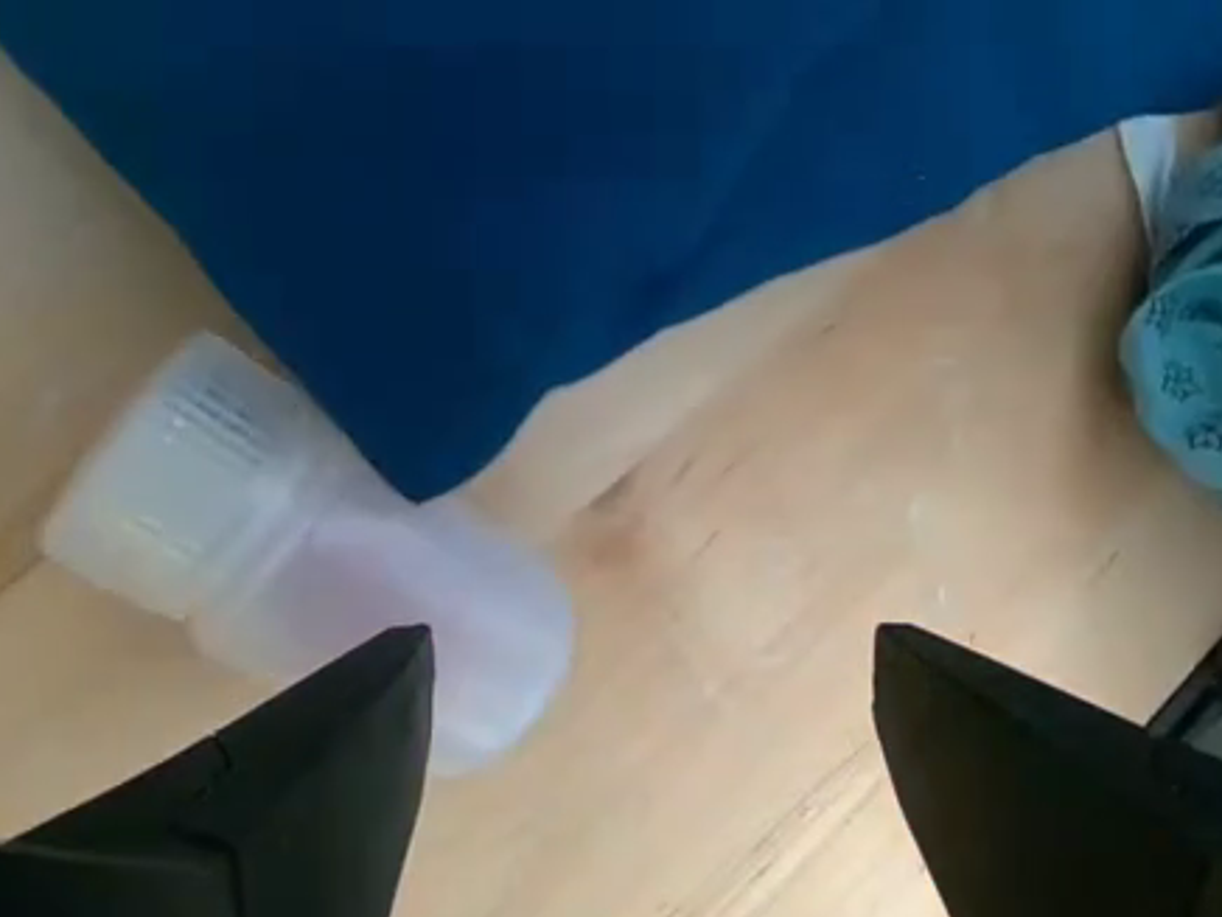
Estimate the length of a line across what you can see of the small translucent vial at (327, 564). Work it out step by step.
Physical size ~ 3.2 cm
Opposite edges: (256, 675), (382, 479)
Size in pixels = sqrt((382 - 256)**2 + (675 - 479)**2) = 233 px
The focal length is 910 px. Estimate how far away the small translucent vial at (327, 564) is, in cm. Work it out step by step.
Distance from the camera = focal length * physical size / size in pixels = 910 * 3.2 / 233 = 12.5 cm
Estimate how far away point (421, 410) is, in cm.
12.6
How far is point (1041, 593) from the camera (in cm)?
20.6
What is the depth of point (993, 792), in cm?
8.1
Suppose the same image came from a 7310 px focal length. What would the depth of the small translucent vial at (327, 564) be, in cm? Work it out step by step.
Distance from the camera = focal length * physical size / size in pixels = 7310 * 3.2 / 233 = 100.4 cm
